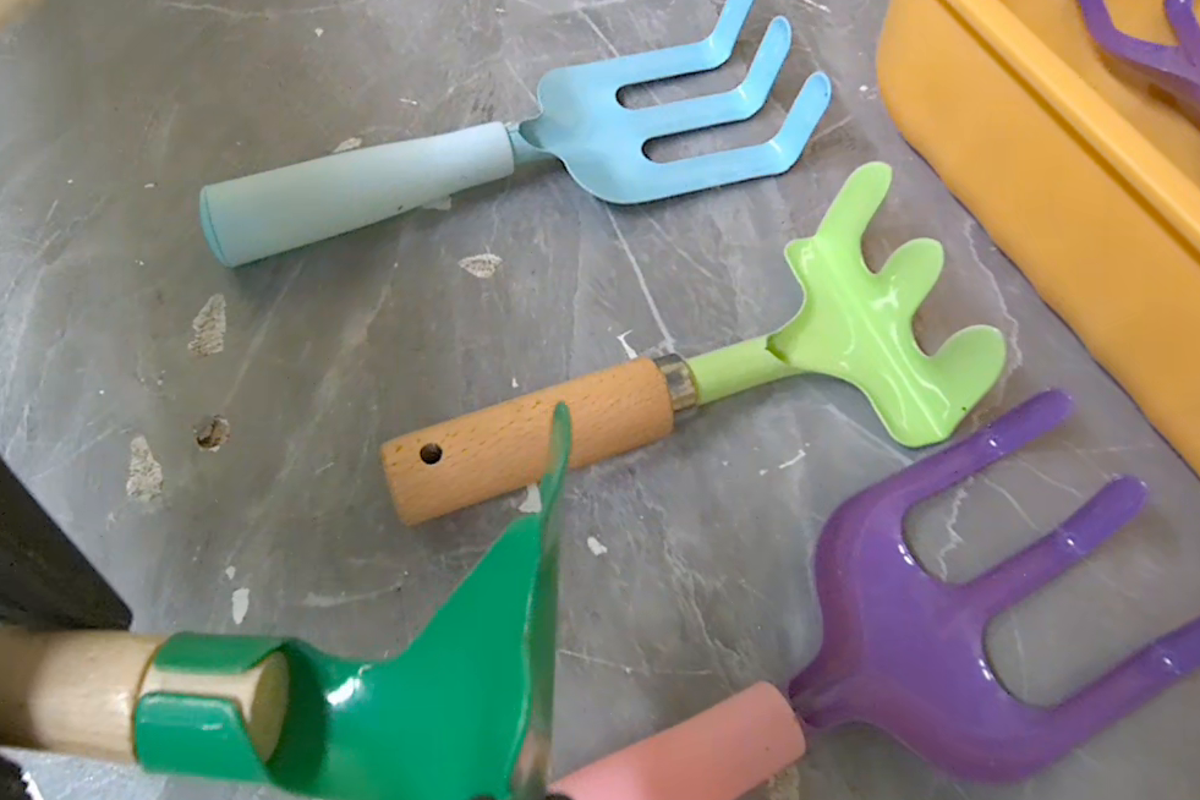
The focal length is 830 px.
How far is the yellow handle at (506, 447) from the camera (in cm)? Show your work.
True size ≈ 8.1 cm
Opposite edges: (389, 487), (669, 393)
Apparent size = sqrt((669 - 389)^2 + (487 - 393)^2) = 295 px
Depth = focal length * true size / apparent size = 830 * 8.1 / 295 = 22.8 cm
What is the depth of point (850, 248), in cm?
25.6
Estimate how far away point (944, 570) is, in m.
0.226
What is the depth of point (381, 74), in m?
0.329
